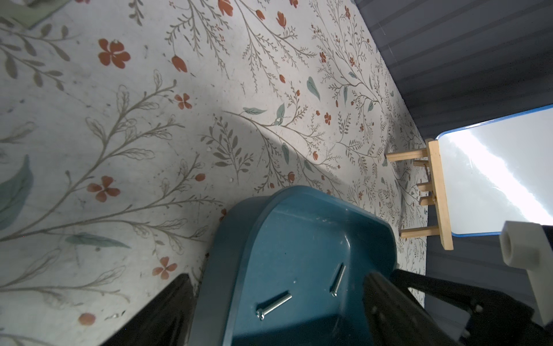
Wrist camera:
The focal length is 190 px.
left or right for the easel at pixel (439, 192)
right
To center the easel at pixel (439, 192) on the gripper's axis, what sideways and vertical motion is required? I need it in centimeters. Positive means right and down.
[30.9, 10.7]
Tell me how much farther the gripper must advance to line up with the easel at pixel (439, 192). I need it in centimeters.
24.8
